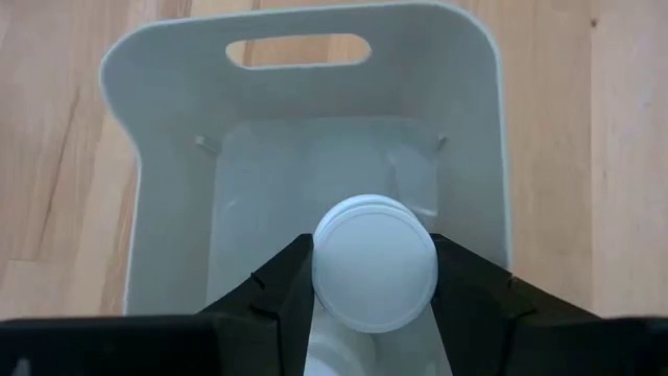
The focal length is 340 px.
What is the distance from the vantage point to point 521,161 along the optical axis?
0.559ft

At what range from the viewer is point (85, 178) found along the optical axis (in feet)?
0.680

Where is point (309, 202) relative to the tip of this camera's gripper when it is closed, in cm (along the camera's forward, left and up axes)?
(6.9, 2.4, 1.2)

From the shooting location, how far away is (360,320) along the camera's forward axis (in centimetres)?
9.0

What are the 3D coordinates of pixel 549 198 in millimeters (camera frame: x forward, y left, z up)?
(165, -105, -5)

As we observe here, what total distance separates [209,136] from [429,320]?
14.4cm

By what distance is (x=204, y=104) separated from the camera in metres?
0.162

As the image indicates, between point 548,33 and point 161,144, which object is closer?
point 161,144

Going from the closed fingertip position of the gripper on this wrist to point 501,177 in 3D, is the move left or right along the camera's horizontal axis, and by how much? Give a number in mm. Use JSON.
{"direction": "right", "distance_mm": 42}

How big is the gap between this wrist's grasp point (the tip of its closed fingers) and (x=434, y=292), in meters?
0.026

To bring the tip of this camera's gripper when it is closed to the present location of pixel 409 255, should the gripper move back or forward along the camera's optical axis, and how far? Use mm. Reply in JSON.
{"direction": "back", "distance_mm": 19}

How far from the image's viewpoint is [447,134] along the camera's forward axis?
0.160 metres

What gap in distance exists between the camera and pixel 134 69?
4.93 inches

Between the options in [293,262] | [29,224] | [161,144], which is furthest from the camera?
[29,224]

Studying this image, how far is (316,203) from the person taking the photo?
0.177 meters

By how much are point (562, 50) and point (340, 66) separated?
0.123m

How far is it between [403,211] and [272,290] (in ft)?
0.136

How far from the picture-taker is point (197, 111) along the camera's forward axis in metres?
0.162

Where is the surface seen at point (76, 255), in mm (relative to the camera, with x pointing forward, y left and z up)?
(199, 154, -39)

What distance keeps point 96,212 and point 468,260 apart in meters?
0.213

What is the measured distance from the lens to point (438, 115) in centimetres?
16.1

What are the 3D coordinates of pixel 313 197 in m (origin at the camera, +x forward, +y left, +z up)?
(0.178, 0.012, -0.004)

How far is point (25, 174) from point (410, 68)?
245 millimetres

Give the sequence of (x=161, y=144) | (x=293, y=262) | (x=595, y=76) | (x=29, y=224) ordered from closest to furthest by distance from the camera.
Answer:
1. (x=293, y=262)
2. (x=161, y=144)
3. (x=595, y=76)
4. (x=29, y=224)

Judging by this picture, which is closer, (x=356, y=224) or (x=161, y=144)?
(x=356, y=224)

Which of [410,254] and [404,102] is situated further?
[404,102]

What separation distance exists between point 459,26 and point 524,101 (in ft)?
0.286
